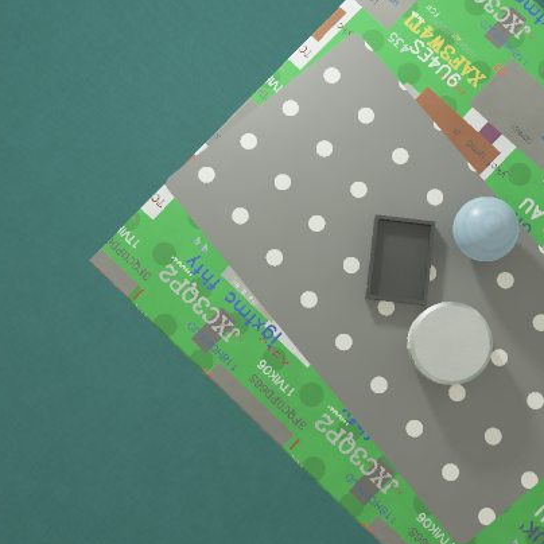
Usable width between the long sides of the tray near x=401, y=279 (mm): 57
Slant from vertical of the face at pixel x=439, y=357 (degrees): 90
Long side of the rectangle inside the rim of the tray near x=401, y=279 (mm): 82
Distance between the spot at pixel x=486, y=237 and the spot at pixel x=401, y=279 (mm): 105
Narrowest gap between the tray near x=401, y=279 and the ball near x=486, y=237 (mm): 21
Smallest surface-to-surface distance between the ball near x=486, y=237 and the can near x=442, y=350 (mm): 47
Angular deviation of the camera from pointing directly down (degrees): 9
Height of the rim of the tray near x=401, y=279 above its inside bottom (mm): 8
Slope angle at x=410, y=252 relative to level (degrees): 0
